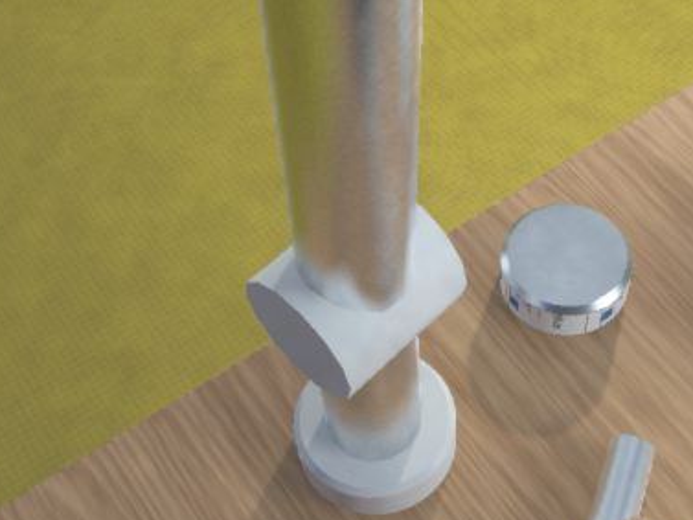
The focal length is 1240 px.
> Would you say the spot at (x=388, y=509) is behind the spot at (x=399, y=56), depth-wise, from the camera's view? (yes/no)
Yes.
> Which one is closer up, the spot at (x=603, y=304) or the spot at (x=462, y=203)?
spot at (x=603, y=304)
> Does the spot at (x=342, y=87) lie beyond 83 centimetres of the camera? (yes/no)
No.
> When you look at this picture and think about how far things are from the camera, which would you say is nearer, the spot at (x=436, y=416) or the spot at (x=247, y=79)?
spot at (x=436, y=416)
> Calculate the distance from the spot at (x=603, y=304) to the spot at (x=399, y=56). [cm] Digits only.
38.5
